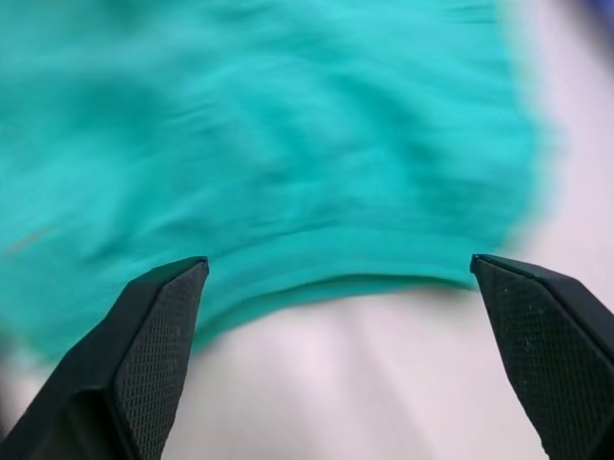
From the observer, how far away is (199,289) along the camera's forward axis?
0.324 feet

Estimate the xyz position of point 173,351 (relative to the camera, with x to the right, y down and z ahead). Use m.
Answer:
(-0.026, 0.024, 0.077)

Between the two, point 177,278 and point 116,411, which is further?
point 177,278

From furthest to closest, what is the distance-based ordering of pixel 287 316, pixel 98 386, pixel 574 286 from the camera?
pixel 287 316 > pixel 574 286 > pixel 98 386

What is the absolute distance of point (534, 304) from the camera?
0.077 m

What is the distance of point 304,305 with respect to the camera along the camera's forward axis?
7.40 inches

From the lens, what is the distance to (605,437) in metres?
0.063

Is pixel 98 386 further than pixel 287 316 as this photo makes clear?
No

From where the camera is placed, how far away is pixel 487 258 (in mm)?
98

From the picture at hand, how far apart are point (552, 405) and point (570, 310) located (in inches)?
0.72

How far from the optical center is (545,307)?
0.074 metres

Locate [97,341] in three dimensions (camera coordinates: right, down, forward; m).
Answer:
(-0.034, 0.018, 0.062)

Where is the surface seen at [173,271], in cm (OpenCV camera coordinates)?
(-2.9, 0.9, 8.5)

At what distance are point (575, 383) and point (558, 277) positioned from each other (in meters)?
0.021

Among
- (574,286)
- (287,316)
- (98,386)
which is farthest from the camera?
(287,316)

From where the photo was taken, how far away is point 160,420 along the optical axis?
0.070 m

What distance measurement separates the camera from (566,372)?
0.068m

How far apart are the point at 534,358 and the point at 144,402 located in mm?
73

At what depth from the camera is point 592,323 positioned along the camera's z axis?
6.5cm

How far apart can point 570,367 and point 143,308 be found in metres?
0.074

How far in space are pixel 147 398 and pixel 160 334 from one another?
1.1 cm

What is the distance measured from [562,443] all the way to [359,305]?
0.123 m
